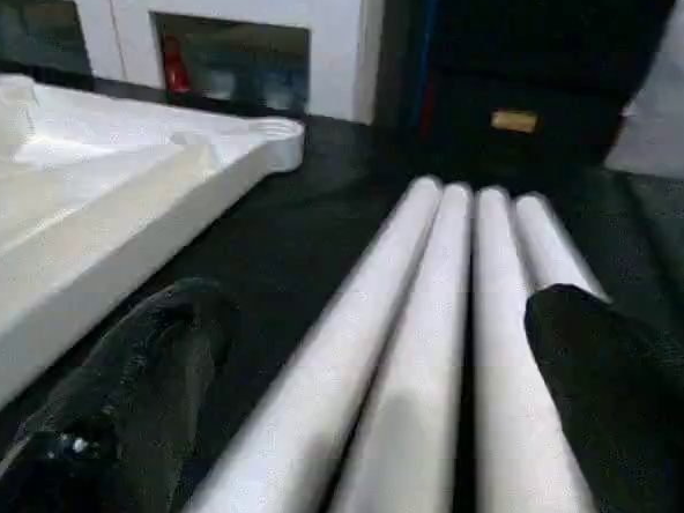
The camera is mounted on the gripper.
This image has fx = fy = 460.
For this photo, is pixel (158,229) or pixel (207,196) closer to the camera?
Answer:
Going with pixel (158,229).
Tell me: pixel (328,277) or pixel (0,407), which is nearer the camera?
Answer:
That's pixel (0,407).
How far from the camera would you say pixel (364,221) is? A rough figure will do.
Answer:
417 mm, roughly.
Along the viewing direction, how far away is pixel (72,349)? A rough figure will do.
Answer:
It's about 262 mm away.
